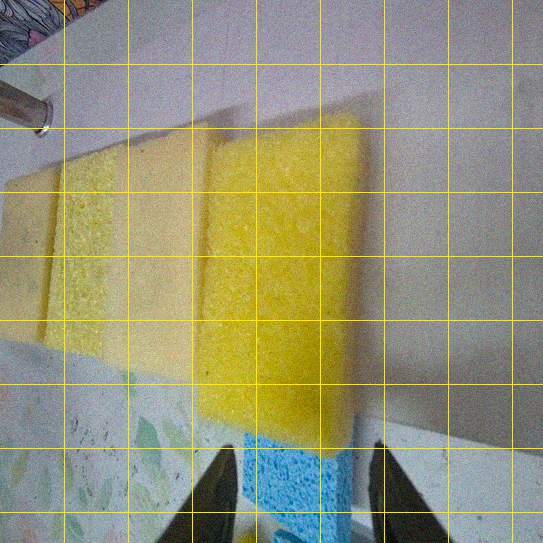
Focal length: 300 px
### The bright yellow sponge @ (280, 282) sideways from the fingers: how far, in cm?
left 1.0 centimeters

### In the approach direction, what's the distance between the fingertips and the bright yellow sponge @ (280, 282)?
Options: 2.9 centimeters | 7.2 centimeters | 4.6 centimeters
4.6 centimeters

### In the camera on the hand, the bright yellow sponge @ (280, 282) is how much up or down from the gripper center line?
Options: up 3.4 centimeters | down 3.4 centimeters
up 3.4 centimeters

